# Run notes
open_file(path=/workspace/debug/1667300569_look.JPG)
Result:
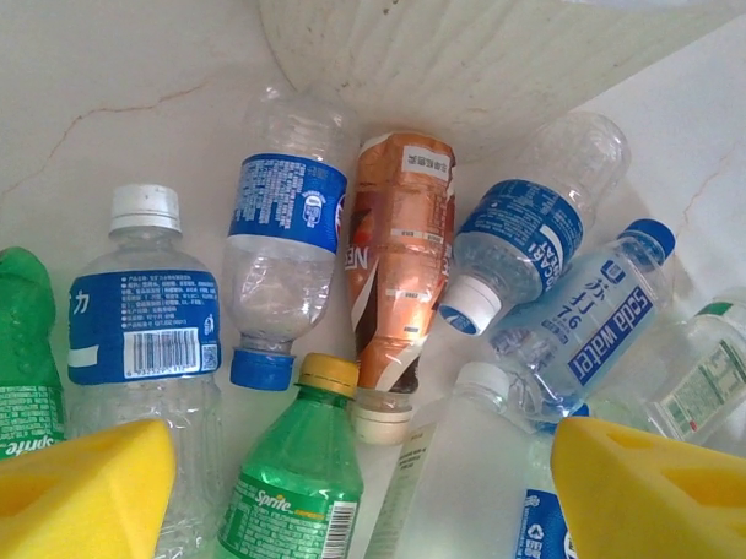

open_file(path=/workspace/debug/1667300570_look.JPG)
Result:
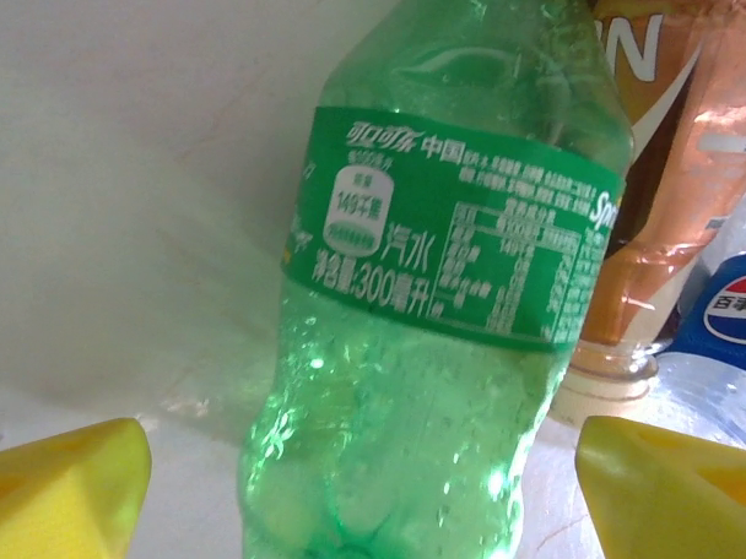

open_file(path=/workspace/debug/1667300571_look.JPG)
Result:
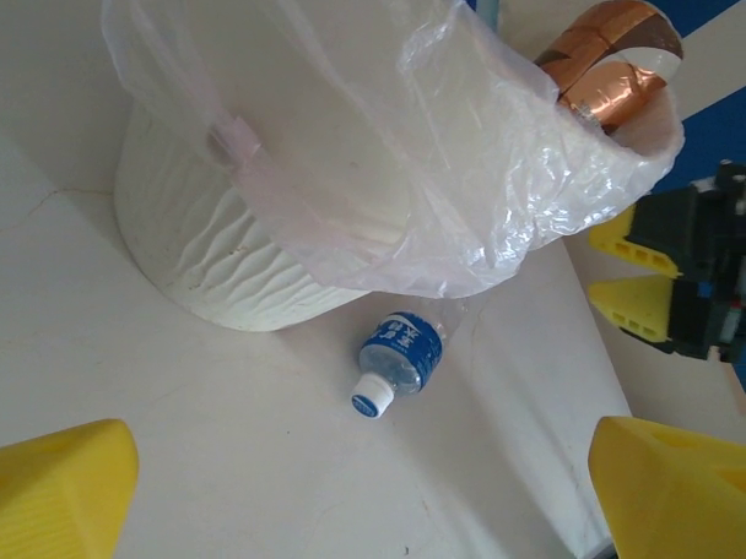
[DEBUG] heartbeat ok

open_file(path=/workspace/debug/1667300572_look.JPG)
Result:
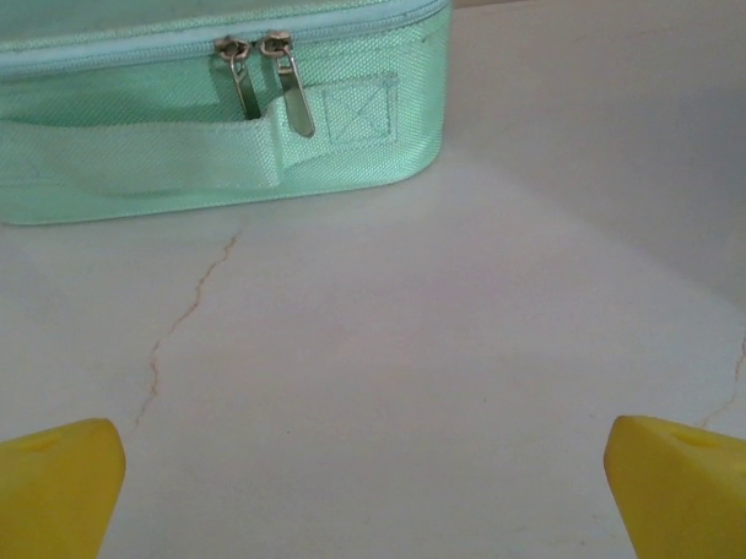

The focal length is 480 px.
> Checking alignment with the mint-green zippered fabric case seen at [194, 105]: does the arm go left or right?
Left
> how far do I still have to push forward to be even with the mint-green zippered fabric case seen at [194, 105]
12.8 centimetres
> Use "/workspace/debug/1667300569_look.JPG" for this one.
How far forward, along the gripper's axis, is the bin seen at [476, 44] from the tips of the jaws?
14.0 centimetres
